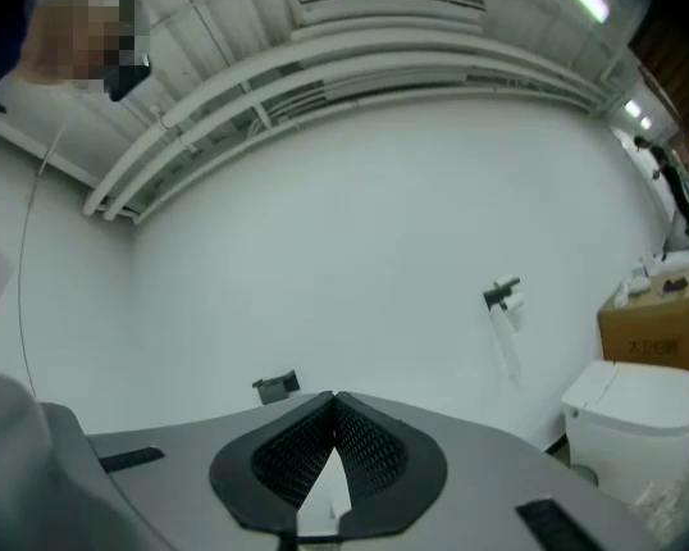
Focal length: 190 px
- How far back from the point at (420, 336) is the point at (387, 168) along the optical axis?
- 23.2cm.
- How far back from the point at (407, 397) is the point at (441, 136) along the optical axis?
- 34.4cm.
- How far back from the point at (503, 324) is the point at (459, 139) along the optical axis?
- 33.1cm.
